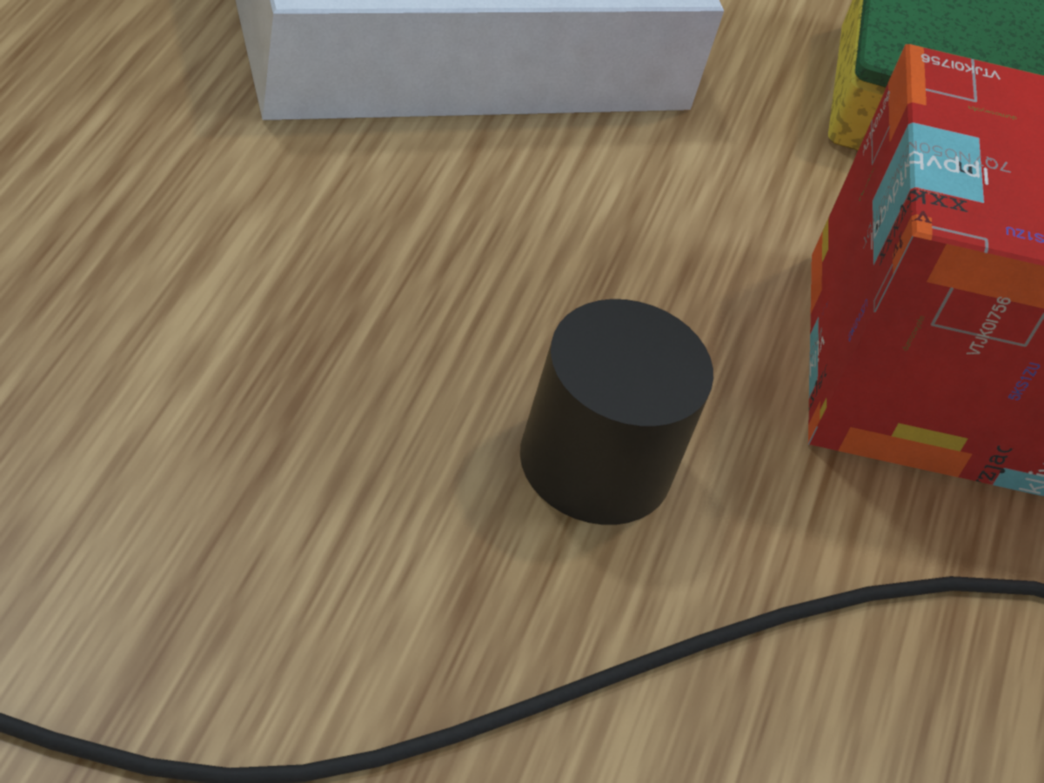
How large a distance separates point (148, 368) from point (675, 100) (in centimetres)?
17.7

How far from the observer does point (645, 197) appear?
1.568 ft

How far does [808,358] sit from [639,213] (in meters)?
0.06

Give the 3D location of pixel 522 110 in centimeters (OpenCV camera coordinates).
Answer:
(0.0, -7.8, 48.9)

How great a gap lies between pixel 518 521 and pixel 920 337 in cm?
10.0

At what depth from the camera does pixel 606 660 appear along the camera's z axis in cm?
38.0

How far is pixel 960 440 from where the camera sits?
422mm

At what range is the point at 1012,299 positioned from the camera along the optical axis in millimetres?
386

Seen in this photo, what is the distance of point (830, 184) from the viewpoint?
0.50 metres

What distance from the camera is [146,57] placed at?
1.563ft

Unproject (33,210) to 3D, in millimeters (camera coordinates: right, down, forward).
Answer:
(-120, -44, 433)

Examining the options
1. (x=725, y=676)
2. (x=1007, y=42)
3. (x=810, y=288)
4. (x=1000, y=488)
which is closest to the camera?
(x=725, y=676)

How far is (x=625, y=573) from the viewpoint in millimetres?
396

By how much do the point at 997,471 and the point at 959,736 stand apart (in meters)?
0.07

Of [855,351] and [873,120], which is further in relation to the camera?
[873,120]

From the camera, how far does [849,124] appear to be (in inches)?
19.67

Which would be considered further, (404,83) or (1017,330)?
(404,83)
